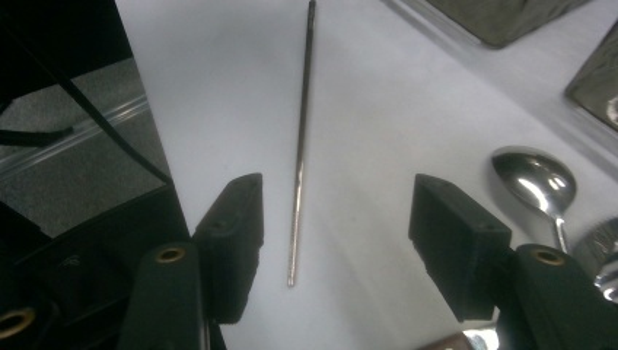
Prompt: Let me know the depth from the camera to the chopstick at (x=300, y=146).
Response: The chopstick at (x=300, y=146) is at a depth of 20.8 cm.

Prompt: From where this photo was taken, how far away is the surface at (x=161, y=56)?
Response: The surface at (x=161, y=56) has a depth from the camera of 27.4 cm.

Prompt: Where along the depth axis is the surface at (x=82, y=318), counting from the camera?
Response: From the look of it, the surface at (x=82, y=318) is 22.3 cm from the camera.

